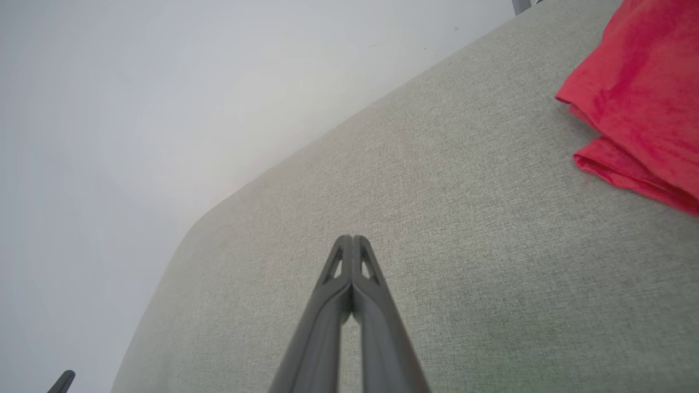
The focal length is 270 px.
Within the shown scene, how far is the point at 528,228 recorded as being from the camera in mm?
167

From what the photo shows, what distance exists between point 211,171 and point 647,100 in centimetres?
91.1

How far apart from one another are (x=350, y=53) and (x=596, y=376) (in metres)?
0.613

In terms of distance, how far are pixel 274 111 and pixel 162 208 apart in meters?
0.564

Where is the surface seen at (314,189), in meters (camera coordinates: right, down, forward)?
(-0.046, -0.036, 0.353)

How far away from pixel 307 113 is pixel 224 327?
0.524 metres

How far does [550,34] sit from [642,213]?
0.702 ft

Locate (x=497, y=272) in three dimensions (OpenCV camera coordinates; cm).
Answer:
(9.3, 3.5, 16.6)

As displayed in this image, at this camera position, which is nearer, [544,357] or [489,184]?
[544,357]

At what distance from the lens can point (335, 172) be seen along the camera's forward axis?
345 mm

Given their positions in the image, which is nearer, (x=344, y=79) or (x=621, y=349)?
(x=621, y=349)

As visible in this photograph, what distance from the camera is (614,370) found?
11.6 cm

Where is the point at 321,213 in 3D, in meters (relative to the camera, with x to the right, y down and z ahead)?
(-0.031, -0.004, 0.310)

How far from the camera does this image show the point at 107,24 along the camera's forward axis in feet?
1.558

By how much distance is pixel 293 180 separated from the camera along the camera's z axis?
41.4cm

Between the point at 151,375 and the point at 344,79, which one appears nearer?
the point at 151,375

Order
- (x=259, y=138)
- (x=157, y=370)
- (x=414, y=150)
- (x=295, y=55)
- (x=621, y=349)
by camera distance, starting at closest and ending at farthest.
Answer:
(x=621, y=349), (x=414, y=150), (x=157, y=370), (x=295, y=55), (x=259, y=138)

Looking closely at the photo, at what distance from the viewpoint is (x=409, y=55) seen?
55.1 centimetres

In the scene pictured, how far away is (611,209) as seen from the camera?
146 millimetres

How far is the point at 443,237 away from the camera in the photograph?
200mm

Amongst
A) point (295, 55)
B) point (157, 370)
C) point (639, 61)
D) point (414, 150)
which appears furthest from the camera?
point (295, 55)

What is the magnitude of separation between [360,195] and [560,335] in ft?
0.646

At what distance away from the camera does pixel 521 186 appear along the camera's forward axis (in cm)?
18.4
